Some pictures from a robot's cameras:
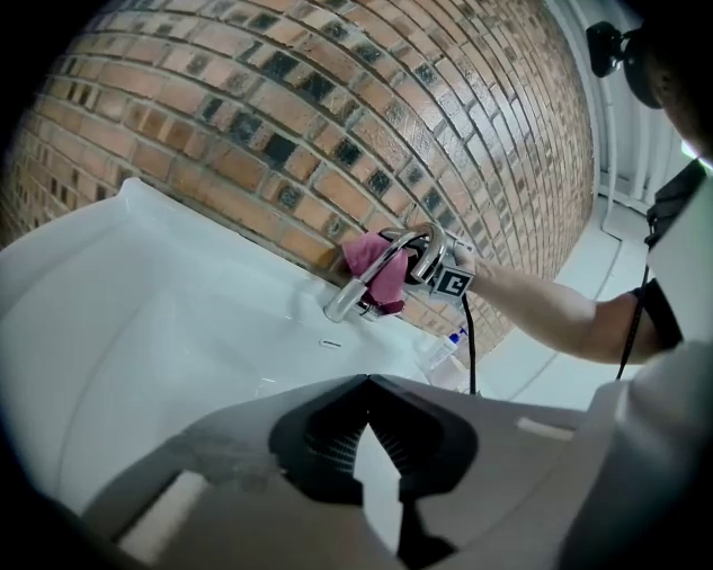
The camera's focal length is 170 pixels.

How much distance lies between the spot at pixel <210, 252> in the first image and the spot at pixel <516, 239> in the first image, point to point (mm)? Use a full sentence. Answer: Measured point to point, the spot at pixel <210, 252> in the first image and the spot at pixel <516, 239> in the first image are 890 millimetres apart.
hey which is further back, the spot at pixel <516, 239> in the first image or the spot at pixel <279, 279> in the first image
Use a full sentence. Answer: Out of the spot at pixel <516, 239> in the first image and the spot at pixel <279, 279> in the first image, the one further from the camera is the spot at pixel <516, 239> in the first image.
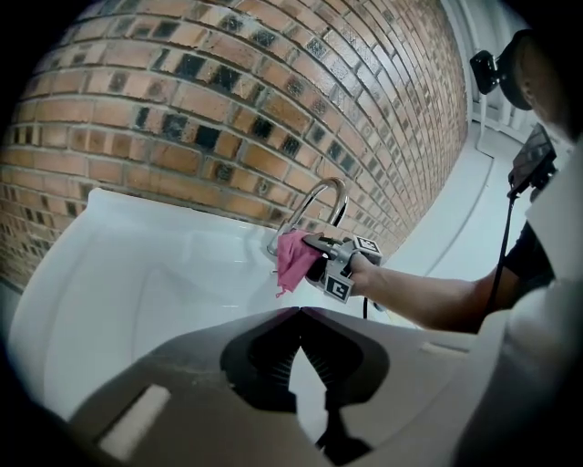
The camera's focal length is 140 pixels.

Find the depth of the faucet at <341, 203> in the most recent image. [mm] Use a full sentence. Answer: From where the picture was taken, the faucet at <341, 203> in the most recent image is about 220 millimetres away.
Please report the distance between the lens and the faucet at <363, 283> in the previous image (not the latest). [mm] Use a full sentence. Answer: The picture puts the faucet at <363, 283> in the previous image (not the latest) at a depth of 324 millimetres.
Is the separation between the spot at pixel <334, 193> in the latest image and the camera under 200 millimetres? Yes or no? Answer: no
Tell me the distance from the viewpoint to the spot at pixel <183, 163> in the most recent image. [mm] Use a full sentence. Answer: The picture puts the spot at pixel <183, 163> in the most recent image at a depth of 225 millimetres.
